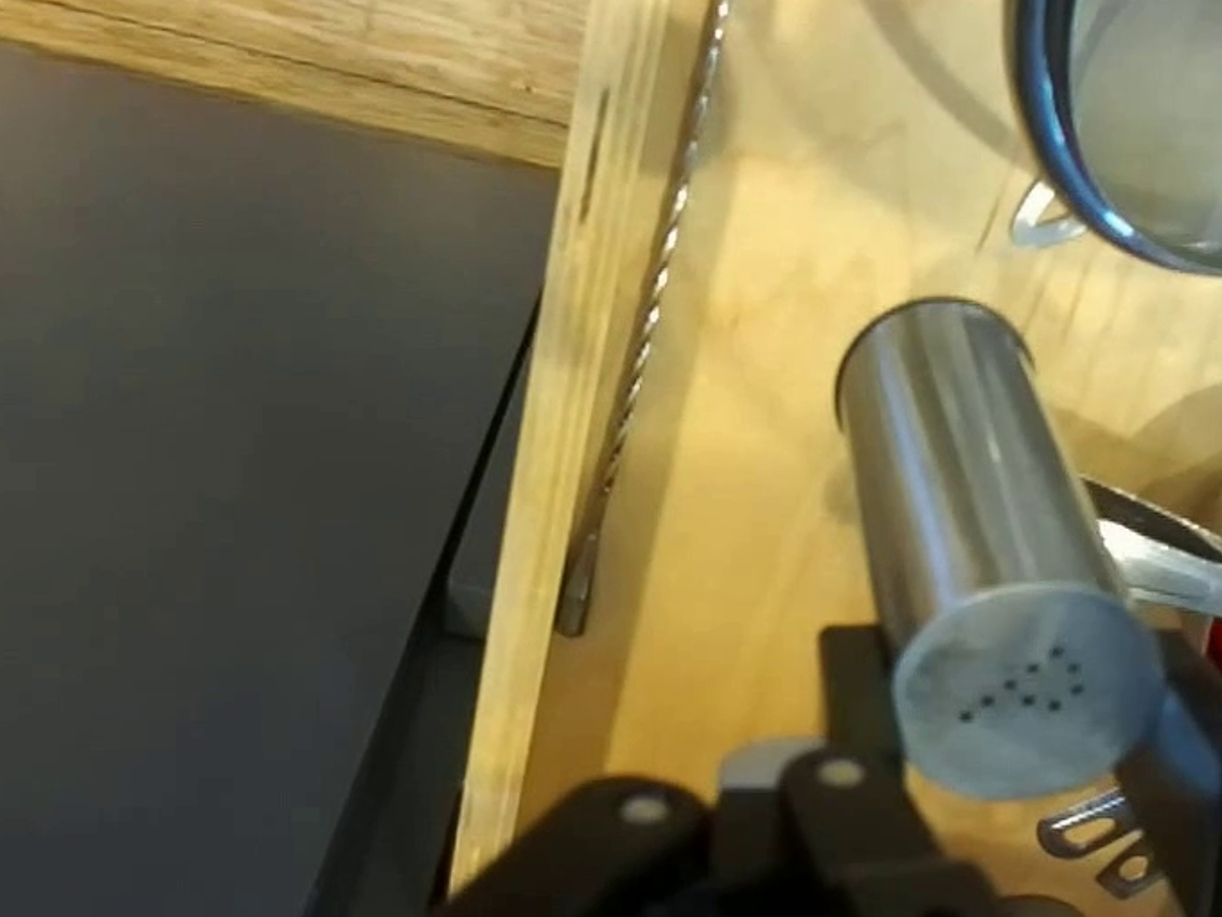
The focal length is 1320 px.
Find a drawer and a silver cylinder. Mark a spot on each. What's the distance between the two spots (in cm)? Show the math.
Drawer: at (795, 191), depth ≈ 30.9 cm
Silver cylinder: at (1027, 649), depth ≈ 15.5 cm
Difference in the image plane ≈ 10.0 cm
Depth difference = 30.9 - 15.5 = 15.4 cm
Straight-line distance = √(difference in the image plane² + depth difference²) = √(10.0² + 15.4²) = 18.4 cm
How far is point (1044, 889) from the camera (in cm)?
41.8
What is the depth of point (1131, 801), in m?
0.163
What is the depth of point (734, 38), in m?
0.291
